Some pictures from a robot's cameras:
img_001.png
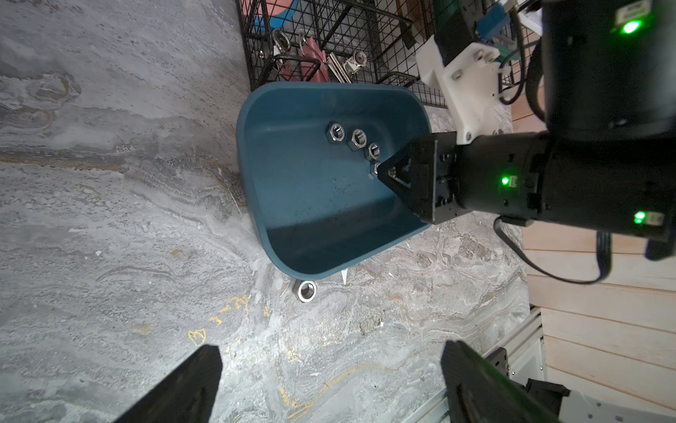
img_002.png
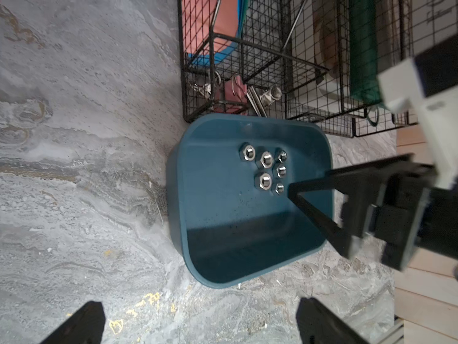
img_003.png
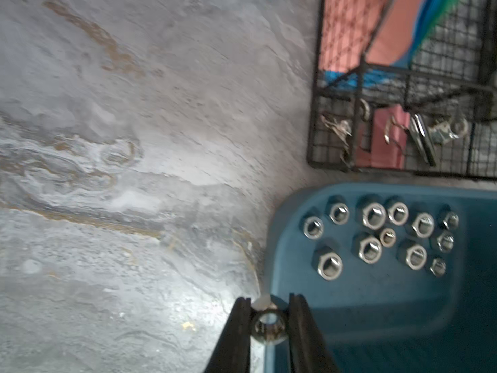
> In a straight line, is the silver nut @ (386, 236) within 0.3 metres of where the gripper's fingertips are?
Yes
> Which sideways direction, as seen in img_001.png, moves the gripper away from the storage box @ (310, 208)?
Right
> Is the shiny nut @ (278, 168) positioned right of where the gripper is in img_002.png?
Yes
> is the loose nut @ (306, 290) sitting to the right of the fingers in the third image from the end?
No
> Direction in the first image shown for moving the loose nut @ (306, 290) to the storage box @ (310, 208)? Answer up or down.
Up
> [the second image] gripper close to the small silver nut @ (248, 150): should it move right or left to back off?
Left
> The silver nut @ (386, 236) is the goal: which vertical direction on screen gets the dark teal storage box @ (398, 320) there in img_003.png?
Up
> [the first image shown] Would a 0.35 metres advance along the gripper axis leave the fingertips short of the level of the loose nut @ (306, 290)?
No
